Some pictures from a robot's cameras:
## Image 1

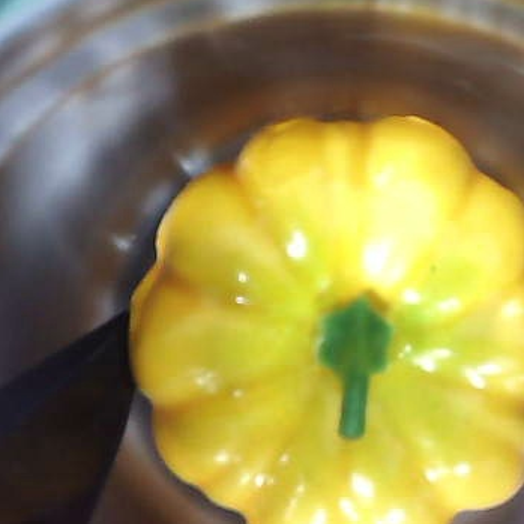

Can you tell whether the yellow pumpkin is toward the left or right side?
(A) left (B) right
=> B
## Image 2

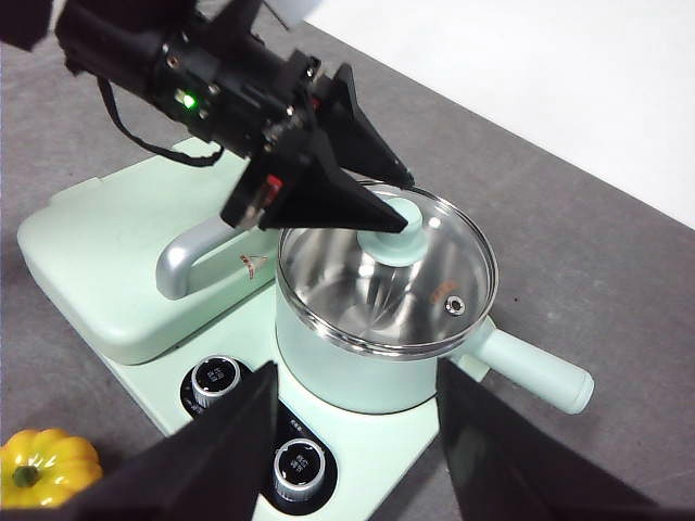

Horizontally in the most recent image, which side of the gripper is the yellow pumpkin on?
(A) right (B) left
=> B
